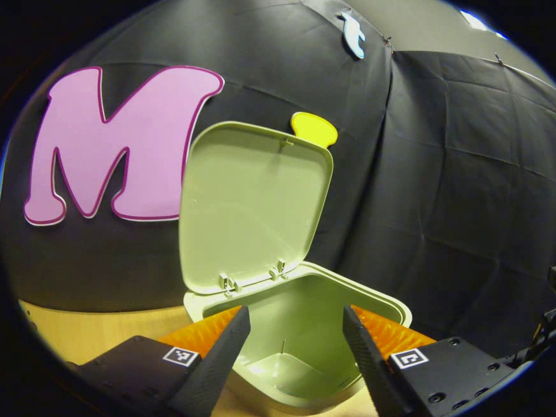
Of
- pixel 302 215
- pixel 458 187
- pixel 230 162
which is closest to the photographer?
pixel 230 162

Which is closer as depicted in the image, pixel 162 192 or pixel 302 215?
pixel 302 215

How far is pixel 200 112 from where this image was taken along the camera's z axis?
0.956 feet

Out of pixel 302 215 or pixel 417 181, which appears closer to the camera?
pixel 302 215

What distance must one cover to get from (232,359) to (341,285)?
0.623 feet

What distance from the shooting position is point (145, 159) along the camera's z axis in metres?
0.269

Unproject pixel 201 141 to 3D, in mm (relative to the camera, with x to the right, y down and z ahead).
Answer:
(-60, -59, 142)

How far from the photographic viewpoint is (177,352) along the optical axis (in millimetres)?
63

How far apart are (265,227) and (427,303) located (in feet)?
2.777

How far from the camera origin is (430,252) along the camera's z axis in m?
0.540

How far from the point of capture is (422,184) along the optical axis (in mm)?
578

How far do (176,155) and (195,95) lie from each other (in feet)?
0.397

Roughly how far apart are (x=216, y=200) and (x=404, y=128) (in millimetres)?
769

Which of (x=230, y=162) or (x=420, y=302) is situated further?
(x=420, y=302)

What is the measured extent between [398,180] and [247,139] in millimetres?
676

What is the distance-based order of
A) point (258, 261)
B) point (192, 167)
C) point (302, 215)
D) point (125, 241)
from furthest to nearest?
1. point (125, 241)
2. point (302, 215)
3. point (258, 261)
4. point (192, 167)

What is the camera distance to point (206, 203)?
6.47 inches

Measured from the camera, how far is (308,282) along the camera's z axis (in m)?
0.281

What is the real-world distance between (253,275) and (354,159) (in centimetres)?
54.5

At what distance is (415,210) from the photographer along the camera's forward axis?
0.600 m

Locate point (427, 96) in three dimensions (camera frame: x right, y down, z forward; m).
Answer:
(0.559, -0.515, 0.512)

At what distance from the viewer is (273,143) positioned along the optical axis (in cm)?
18.5

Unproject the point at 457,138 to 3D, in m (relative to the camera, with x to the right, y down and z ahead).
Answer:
(0.651, -0.314, 0.491)
